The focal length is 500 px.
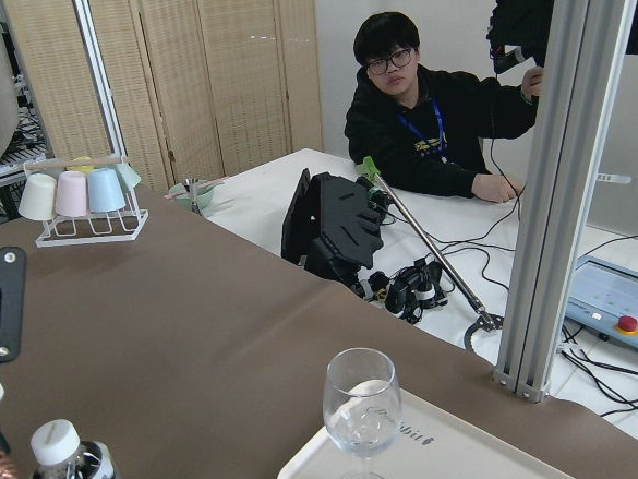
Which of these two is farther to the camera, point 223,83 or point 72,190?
point 223,83

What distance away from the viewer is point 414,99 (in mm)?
1687

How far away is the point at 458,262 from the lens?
3.833 feet

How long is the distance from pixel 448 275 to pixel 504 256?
0.191 metres

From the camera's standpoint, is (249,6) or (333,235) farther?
(249,6)

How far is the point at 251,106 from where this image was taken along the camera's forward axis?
2369 mm

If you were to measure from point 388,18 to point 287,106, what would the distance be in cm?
103.5

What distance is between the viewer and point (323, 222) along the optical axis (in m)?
1.038

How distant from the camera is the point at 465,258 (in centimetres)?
118.5

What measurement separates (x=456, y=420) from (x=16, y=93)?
191.4cm

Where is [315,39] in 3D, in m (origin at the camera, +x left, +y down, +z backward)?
(0.017, -1.037, -2.622)

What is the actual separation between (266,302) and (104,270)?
0.379 meters

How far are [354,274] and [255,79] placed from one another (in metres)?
1.578

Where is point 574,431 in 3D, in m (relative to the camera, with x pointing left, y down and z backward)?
(-0.315, 0.237, -0.627)

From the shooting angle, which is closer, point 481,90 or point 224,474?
point 224,474

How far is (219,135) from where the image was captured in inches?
90.38

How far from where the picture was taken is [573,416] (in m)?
0.646

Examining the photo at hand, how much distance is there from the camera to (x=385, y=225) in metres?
1.341

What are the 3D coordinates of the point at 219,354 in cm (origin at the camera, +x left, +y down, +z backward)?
(15.7, 18.1, -79.3)

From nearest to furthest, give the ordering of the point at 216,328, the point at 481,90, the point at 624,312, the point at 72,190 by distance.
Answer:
the point at 216,328 < the point at 624,312 < the point at 72,190 < the point at 481,90

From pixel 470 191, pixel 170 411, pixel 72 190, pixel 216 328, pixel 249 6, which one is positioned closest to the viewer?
pixel 170 411

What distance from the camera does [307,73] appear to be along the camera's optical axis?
2.617 metres

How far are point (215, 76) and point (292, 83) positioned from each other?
0.475 m
